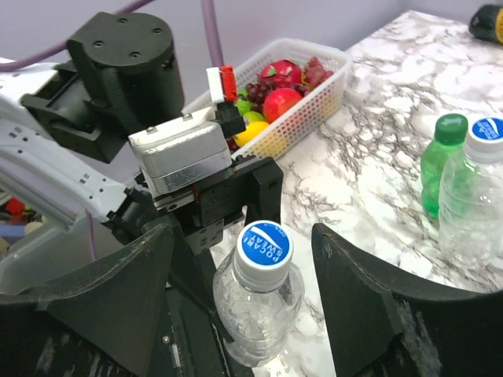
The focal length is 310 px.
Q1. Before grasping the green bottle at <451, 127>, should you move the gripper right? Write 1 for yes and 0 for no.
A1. 1

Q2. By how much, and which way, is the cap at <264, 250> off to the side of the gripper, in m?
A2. I'd say 0.011 metres right.

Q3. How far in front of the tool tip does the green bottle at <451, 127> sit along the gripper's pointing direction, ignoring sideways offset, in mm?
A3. The green bottle at <451, 127> is 173 millimetres ahead.

